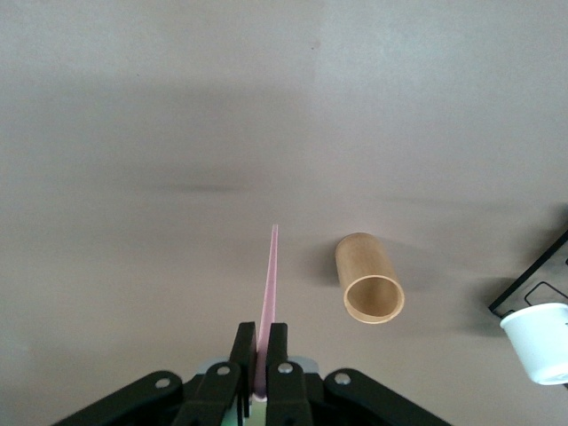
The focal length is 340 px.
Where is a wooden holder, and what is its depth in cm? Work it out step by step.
Position in the image: (374, 295)
Opposite edges: (347, 236), (384, 321)
Span in pixels = √((384 - 347)² + (321 - 236)²) = 93 px
Physical span ≈ 14.4 cm
Depth = focal length · physical span / span in pixels = 340 · 14.4 / 93 = 52.6 cm
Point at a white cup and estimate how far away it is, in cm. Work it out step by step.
Position in the image: (537, 328)
Opposite edges: (534, 306), (534, 381)
Span in pixels = 381 - 306 = 75 px
Physical span ≈ 10.1 cm
Depth = focal length · physical span / span in pixels = 340 · 10.1 / 75 = 45.8 cm
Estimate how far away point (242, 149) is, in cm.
51.7
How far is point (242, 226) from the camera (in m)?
0.567
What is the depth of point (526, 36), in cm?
44.2
